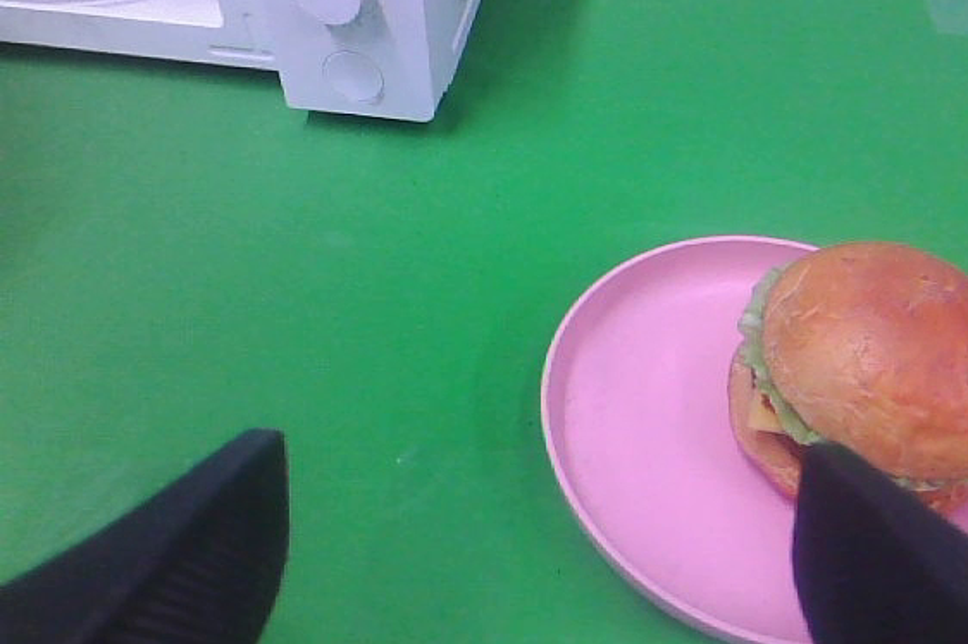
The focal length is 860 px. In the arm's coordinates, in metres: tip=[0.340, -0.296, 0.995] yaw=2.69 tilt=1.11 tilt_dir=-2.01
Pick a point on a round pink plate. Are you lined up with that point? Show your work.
Round pink plate: pixel (646, 460)
Spot straight below the gripper: below the image
Error right in the image ≈ 0.044 m
Error up in the image ≈ 0.141 m
Image right, in the arm's axes = (cos(yaw), sin(yaw)) = (cos(2.69), sin(2.69)) = (-0.900, 0.436)
Image up, in the arm's axes = (-sin(yaw), cos(yaw)) = (-0.436, -0.900)
Move = error right × image right + error up × image up = 0.044 × (-0.900, 0.436) + 0.141 × (-0.436, -0.900) = (-0.101, -0.108) m
Target = tip + move = (0.340, -0.296) + (-0.101, -0.108) = (0.239, -0.404) m
Length of the move = √((-0.101)² + (-0.108)²) = 0.148 m
Lined up (within 0.02 m)? 0.148 ≥ 0.02, so no
